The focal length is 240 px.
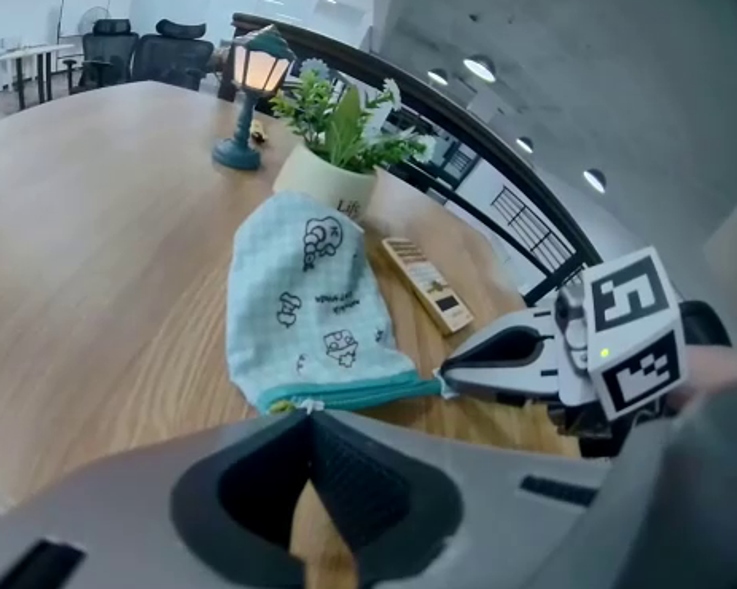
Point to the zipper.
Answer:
(311, 405)

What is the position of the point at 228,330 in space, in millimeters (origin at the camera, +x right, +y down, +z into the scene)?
(-88, 23, 134)

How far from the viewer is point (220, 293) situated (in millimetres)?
154

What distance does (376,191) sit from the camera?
1.599 ft

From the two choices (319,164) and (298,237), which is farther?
(319,164)

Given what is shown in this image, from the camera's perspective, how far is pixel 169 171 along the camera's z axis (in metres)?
0.202

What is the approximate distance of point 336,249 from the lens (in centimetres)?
18.7

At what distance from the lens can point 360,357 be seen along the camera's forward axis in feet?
0.584

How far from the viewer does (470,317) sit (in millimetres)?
313

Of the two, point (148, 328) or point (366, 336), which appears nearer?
point (148, 328)

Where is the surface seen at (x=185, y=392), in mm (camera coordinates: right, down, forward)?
(-100, 57, 105)

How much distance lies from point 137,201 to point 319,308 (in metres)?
0.206

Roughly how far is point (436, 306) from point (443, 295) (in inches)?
1.28

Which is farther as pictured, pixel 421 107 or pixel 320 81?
pixel 421 107

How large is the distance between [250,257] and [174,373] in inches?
3.70

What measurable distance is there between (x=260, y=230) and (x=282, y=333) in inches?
3.09

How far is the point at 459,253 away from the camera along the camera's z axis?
502 mm

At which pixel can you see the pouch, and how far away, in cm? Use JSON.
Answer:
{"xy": [304, 303], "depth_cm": 17.0}

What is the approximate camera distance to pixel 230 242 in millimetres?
188
